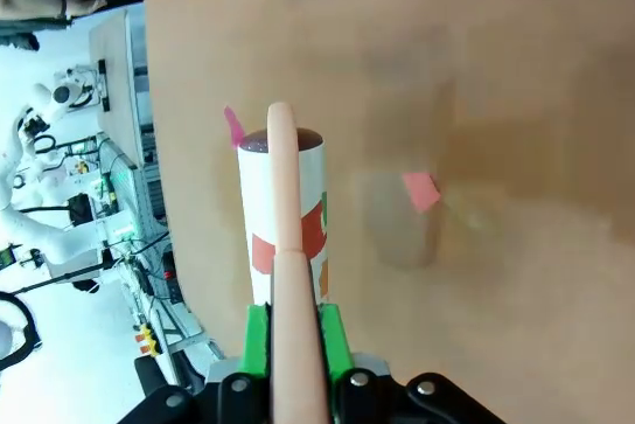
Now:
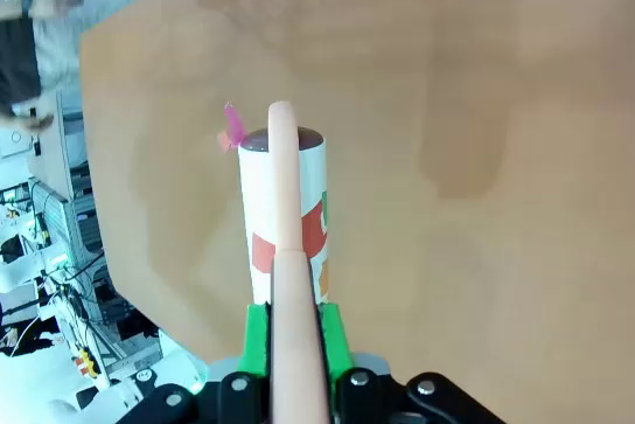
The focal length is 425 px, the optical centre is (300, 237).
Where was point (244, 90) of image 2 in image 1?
[468, 88]
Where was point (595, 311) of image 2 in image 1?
out of view
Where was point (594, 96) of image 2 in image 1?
out of view
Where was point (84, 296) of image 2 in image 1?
[151, 272]
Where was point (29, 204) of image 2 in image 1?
[98, 160]
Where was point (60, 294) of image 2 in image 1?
[125, 262]
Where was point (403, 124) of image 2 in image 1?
out of view
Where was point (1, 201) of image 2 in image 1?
[69, 153]
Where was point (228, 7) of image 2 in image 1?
out of view
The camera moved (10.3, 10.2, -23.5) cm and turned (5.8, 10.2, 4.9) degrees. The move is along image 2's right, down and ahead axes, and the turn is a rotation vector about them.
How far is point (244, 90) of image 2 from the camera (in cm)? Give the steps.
Match in image 1: (468, 88)
Lens distortion: too large to triangulate
Depth ≈ 44.3 cm
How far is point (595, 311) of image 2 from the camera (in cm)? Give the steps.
Match in image 1: out of view, so can't triangulate
Depth ≈ 23.7 cm
